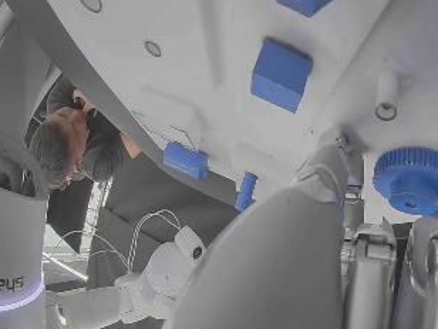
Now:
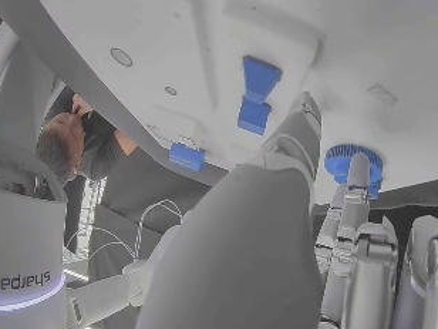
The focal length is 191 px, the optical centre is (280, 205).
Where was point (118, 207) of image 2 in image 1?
[121, 212]
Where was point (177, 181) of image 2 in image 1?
[181, 191]
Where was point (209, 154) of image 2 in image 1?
[212, 159]
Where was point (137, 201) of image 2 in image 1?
[139, 208]
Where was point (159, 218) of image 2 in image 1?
[159, 229]
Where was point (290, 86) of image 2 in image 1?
[364, 10]
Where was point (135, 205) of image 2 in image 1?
[136, 212]
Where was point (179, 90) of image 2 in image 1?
[164, 49]
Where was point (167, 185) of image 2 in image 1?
[171, 194]
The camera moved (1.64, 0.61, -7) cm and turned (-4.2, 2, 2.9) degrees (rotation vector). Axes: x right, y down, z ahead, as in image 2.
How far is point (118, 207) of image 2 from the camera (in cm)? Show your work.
In image 1: (121, 212)
Lens distortion: too large to triangulate
Depth ≈ 116.9 cm
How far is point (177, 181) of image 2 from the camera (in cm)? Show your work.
In image 1: (181, 191)
Lens distortion: too large to triangulate
Depth ≈ 111.1 cm
